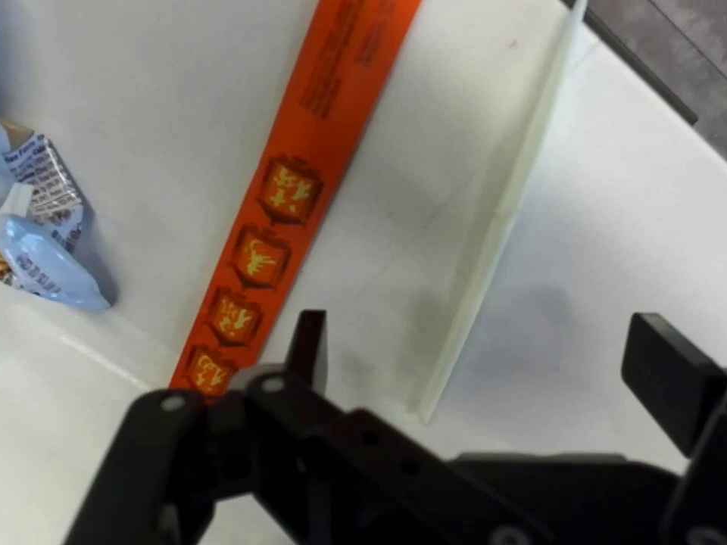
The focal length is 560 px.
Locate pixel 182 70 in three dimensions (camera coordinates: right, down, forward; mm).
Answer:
(-60, -67, 185)

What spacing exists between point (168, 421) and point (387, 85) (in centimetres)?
12.2

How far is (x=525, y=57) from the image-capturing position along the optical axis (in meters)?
0.168

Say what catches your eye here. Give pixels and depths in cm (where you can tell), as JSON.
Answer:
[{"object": "orange-red stick", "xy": [297, 190], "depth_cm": 18.6}, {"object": "thin pale strip", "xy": [501, 228], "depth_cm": 18.4}, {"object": "crumpled wrapper", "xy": [44, 197]}]

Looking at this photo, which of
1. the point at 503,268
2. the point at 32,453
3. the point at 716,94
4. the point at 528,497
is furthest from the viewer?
the point at 716,94

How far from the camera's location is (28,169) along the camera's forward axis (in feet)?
0.650

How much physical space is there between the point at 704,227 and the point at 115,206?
20.2 cm

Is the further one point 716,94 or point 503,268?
point 716,94

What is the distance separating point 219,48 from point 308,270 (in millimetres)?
80

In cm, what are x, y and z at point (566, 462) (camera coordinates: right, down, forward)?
(3.5, 3.3, 9.5)

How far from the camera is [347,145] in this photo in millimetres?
182

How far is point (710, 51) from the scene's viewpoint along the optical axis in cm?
91.5

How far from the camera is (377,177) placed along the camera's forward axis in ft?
0.612

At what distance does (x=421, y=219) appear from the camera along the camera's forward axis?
0.619ft

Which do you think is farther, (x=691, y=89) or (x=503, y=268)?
(x=691, y=89)

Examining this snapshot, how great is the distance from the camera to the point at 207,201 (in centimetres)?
20.0

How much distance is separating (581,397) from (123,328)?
179 millimetres

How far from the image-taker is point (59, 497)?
0.264 metres
